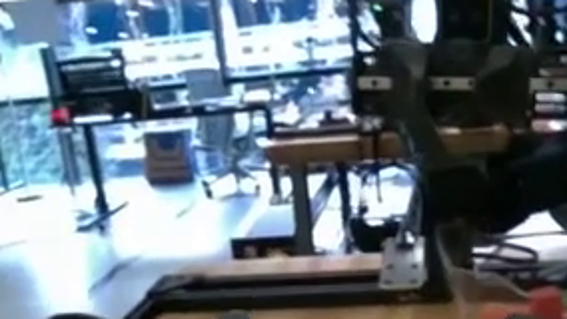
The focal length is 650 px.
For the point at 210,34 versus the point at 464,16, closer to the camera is the point at 464,16.
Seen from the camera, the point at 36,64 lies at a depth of 4.95 m.
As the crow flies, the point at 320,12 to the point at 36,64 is 2.11 m.
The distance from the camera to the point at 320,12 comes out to 4.64 m.
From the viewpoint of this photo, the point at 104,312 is 3.24 m away.
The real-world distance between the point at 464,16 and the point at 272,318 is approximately 0.41 m.
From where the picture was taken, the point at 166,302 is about 0.81 m away.
